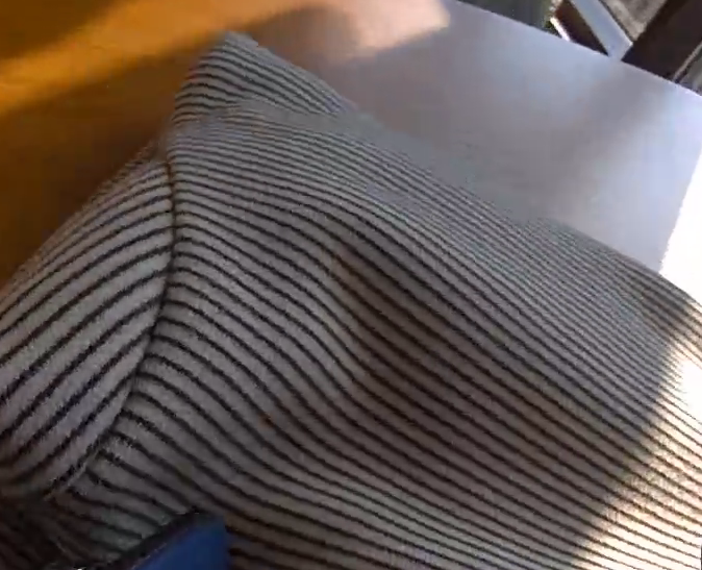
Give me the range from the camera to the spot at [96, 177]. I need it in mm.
224 mm

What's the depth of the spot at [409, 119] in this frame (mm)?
319 mm

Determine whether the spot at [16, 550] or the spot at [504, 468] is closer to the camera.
the spot at [16, 550]

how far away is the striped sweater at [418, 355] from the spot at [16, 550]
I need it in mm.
91 mm

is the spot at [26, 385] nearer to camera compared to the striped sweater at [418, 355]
yes

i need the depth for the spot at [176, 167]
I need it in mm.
164 mm

